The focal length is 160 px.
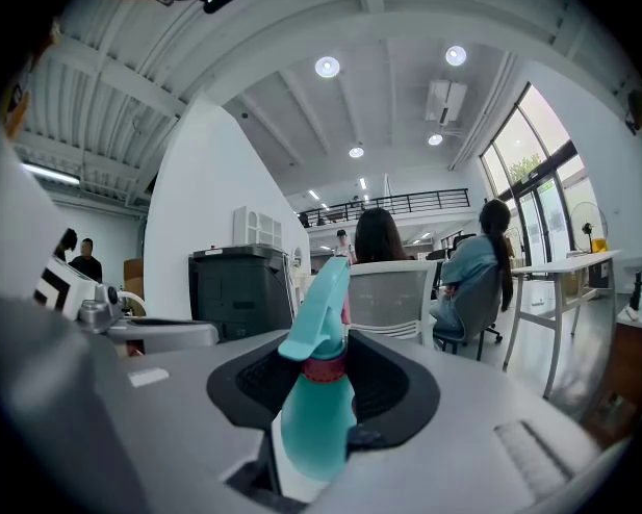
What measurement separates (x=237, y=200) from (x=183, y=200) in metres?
1.69

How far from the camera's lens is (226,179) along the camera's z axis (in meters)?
2.08

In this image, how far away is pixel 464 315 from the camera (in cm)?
61.2

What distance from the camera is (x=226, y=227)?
6.760 ft

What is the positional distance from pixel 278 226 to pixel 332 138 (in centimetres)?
418.3

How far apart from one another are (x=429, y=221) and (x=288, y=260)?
524.2cm

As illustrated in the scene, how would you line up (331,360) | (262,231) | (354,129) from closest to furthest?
(331,360) < (262,231) < (354,129)

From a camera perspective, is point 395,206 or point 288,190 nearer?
point 395,206

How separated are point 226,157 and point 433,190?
6.14 metres

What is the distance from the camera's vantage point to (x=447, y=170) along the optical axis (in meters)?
4.35

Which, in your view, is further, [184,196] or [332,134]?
[332,134]

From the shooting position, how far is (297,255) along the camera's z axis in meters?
3.94

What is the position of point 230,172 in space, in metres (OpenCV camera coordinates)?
(-1.473, -1.367, 2.156)

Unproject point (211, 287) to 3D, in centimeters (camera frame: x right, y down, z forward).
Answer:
(-64.5, 18.3, 81.5)

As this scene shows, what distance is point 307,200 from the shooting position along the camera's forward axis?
6.45 metres

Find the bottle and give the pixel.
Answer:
(318, 411)

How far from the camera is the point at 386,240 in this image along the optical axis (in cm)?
66.7

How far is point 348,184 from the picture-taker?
5.83m
